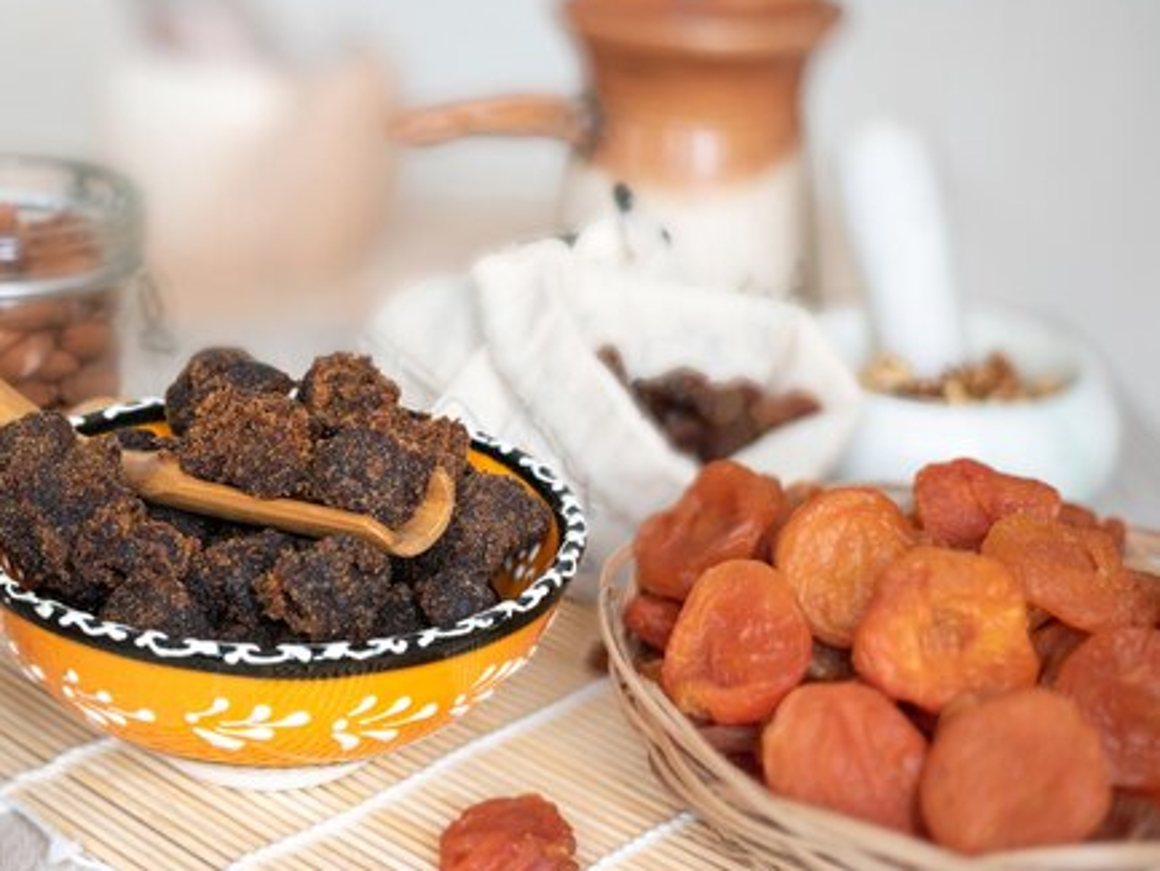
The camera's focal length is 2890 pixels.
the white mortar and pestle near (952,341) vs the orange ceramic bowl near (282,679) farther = white mortar and pestle
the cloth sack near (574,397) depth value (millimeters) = 684
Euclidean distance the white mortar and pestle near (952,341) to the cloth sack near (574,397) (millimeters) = 128
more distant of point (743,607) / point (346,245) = point (346,245)
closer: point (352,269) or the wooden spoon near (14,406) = wooden spoon near (14,406)
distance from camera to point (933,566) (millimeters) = 583
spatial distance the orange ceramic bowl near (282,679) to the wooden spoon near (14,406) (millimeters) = 129
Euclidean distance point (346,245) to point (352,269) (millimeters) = 17
